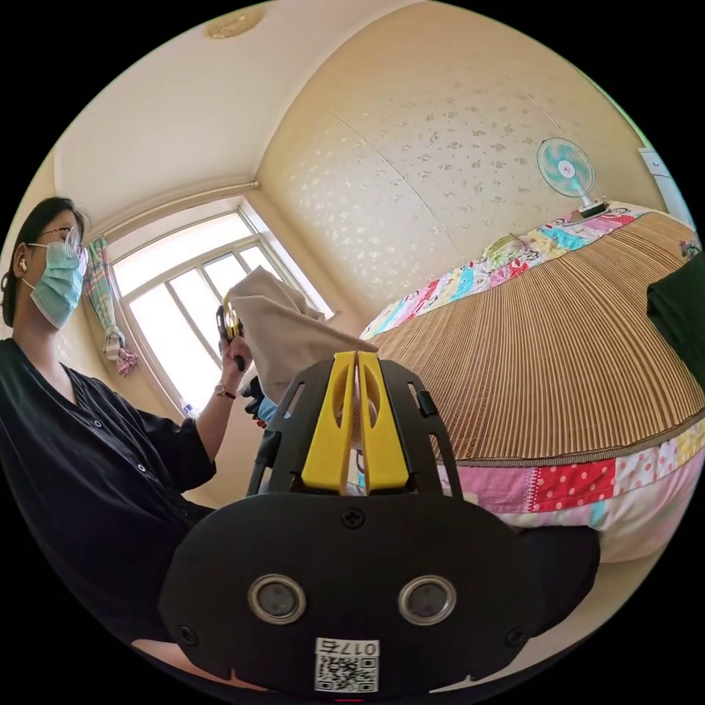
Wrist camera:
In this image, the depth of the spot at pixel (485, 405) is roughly 0.4m.
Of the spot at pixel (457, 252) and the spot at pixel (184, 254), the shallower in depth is the spot at pixel (457, 252).
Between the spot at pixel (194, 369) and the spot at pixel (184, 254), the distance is 1.4m.
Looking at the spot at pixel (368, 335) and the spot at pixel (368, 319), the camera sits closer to the spot at pixel (368, 335).
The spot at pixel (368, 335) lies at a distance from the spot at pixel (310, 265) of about 1.4m.
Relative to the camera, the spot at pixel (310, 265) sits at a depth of 2.4m.
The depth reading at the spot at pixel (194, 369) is 1.6m.
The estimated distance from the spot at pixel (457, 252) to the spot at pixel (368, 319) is 1.3m.
